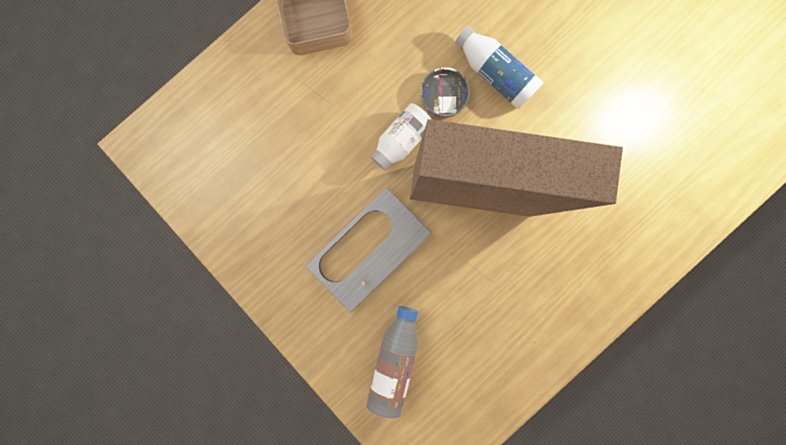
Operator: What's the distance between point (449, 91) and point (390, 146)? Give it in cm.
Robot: About 13.3 centimetres
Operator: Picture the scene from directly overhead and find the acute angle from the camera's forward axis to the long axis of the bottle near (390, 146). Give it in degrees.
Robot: About 46°
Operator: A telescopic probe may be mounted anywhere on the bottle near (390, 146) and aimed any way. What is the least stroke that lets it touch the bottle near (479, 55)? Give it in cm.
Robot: About 10.2 centimetres
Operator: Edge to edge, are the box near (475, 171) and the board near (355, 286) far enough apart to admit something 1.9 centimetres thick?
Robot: No
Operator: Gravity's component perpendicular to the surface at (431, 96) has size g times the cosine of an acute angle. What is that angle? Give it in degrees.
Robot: About 0°
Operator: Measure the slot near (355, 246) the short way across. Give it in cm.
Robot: About 4.8 centimetres
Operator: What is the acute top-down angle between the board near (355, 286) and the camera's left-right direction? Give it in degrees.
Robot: About 44°
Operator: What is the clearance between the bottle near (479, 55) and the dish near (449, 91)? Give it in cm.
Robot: About 1.7 centimetres
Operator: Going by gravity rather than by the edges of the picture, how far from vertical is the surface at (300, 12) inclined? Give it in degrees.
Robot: About 90°
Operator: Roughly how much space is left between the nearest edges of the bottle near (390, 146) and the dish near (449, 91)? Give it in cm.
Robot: About 1.3 centimetres
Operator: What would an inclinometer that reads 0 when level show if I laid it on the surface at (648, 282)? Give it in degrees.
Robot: About 0°
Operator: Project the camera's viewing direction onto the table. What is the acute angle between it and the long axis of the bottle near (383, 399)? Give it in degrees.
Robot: About 19°
